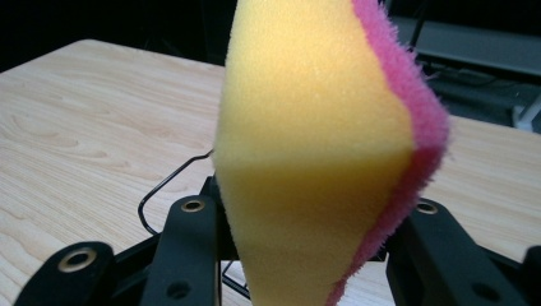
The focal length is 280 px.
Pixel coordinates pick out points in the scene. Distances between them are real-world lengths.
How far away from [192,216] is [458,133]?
35.5cm

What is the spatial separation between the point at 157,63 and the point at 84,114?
160 millimetres

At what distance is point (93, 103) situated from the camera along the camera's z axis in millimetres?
400

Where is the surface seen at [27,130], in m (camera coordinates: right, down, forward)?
(-0.317, -0.029, 0.359)

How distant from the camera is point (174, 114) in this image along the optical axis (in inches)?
14.73

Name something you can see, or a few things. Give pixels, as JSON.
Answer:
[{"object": "sponge", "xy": [319, 147]}]

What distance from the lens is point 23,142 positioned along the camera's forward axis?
34.2 cm

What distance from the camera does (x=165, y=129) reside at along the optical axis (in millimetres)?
352

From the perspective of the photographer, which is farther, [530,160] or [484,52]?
[484,52]

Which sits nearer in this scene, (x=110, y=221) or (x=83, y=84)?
(x=110, y=221)

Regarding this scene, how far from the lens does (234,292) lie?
0.671ft

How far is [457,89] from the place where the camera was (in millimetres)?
1553

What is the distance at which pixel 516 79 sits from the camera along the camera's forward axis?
152.8 cm

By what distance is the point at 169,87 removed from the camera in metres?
0.43

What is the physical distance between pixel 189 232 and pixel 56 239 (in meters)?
0.25

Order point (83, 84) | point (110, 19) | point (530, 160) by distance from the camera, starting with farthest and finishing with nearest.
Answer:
point (110, 19) → point (83, 84) → point (530, 160)

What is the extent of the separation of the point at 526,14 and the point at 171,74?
1494mm

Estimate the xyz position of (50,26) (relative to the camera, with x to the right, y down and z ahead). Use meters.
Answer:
(-0.730, -0.422, 0.916)
